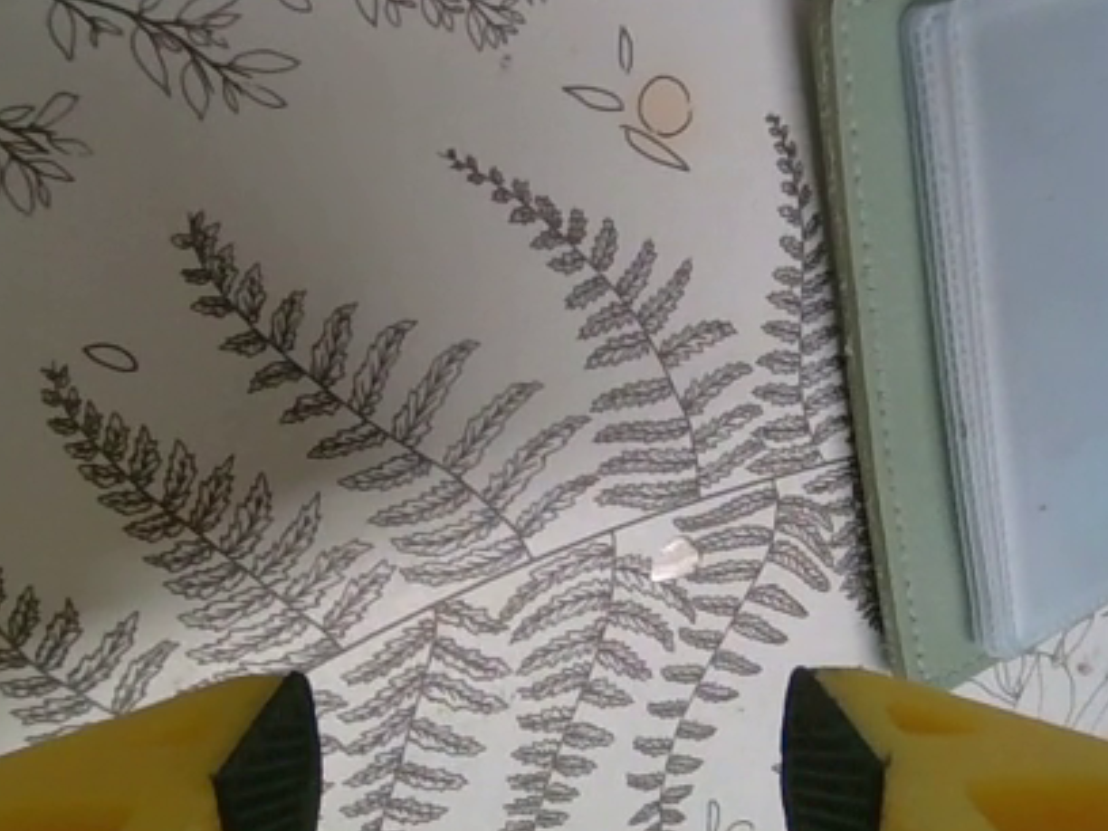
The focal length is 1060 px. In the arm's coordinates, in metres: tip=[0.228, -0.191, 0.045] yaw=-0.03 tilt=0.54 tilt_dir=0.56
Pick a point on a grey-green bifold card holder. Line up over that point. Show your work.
Grey-green bifold card holder: at (1068, 422)
Spot straight below the gripper: (419, 585)
Error right in the image ≈ 0.094 m
Error up in the image ≈ 0.011 m
Image right, in the arm's axes = (cos(yaw), sin(yaw)) = (cos(-0.03), sin(-0.03)) = (1.000, -0.030)
Image up, in the arm's axes = (-sin(yaw), cos(yaw)) = (0.030, 1.000)
Move = error right × image right + error up × image up = 0.094 × (1.000, -0.030) + 0.011 × (0.030, 1.000) = (0.094, 0.008) m
Target = tip + move = (0.228, -0.191) + (0.094, 0.008) = (0.322, -0.183) m
Length of the move = √(0.094² + 0.008²) = 0.094 m
Lined up to begin with (within 0.02 m)? 0.094 ≥ 0.02, so no
